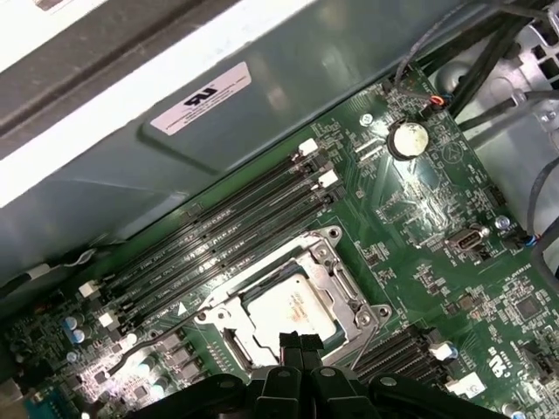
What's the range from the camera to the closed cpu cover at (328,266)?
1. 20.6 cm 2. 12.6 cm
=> 1.
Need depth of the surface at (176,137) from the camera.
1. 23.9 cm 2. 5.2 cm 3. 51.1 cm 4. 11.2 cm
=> 4.
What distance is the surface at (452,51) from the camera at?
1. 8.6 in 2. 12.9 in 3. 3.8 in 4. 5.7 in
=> 1.
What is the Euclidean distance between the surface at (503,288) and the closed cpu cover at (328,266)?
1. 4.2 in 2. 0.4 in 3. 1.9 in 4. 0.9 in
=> 1.
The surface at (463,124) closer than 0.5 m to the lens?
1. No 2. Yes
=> 2.
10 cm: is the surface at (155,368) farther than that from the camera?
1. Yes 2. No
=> 1.
